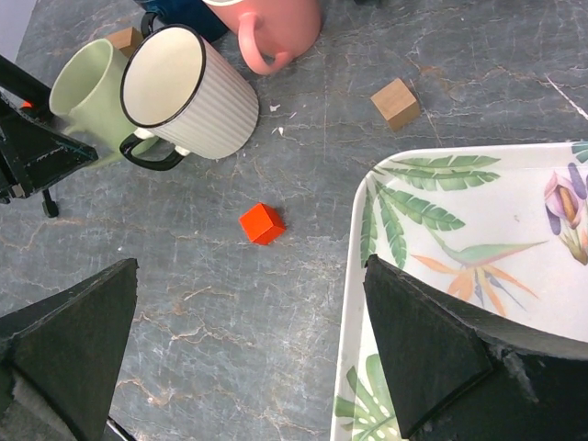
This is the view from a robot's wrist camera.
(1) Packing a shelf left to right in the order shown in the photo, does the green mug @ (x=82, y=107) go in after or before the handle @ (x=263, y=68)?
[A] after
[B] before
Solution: [B] before
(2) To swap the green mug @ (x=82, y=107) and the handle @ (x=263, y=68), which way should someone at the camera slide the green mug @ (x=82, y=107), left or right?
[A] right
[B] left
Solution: [A] right
